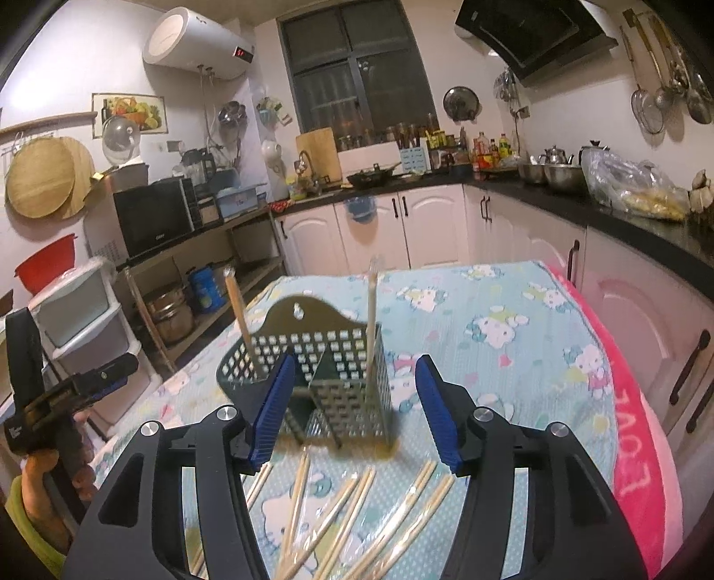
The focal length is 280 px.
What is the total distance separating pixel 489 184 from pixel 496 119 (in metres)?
1.237

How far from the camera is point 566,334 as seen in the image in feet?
1.112

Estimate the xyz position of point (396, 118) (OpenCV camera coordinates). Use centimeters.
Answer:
(34.7, -143.7, 191.9)

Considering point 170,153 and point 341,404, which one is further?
point 170,153

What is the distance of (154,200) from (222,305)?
23.24 inches

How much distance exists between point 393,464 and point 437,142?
2134 millimetres

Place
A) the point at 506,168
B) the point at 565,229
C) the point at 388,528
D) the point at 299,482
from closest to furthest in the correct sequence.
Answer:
the point at 388,528 < the point at 299,482 < the point at 565,229 < the point at 506,168

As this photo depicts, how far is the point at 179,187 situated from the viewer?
38.27 inches

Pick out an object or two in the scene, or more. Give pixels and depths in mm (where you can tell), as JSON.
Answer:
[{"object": "grey perforated utensil holder", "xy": [321, 379]}, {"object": "pink towel", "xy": [638, 446]}, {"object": "Hello Kitty cloth", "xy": [512, 321], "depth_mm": 412}]

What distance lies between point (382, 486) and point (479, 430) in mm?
219

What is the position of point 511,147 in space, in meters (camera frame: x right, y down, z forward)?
(1.128, -1.054, 1.539)

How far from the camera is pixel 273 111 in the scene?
1887 mm

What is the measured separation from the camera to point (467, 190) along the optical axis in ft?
4.757

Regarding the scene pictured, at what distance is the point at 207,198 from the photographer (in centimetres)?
116.5

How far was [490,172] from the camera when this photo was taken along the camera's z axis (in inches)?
44.02

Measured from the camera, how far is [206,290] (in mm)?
1116

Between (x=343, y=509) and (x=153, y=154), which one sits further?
(x=153, y=154)

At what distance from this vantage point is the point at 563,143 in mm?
966
